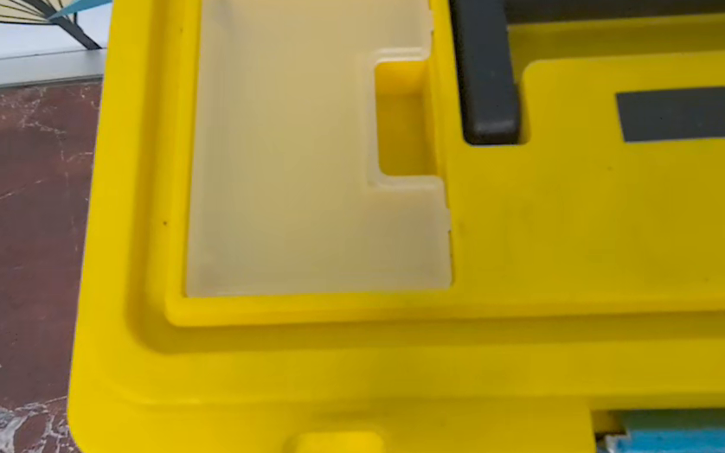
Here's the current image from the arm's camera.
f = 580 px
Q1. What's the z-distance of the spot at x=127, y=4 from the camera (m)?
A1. about 0.175 meters

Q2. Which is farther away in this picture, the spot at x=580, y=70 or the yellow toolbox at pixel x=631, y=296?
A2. the spot at x=580, y=70

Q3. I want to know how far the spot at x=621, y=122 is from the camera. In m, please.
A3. about 0.163 meters

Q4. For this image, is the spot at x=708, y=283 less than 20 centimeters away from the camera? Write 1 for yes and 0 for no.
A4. 1

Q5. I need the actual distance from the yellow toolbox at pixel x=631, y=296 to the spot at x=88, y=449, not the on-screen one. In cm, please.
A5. about 14.7 centimeters

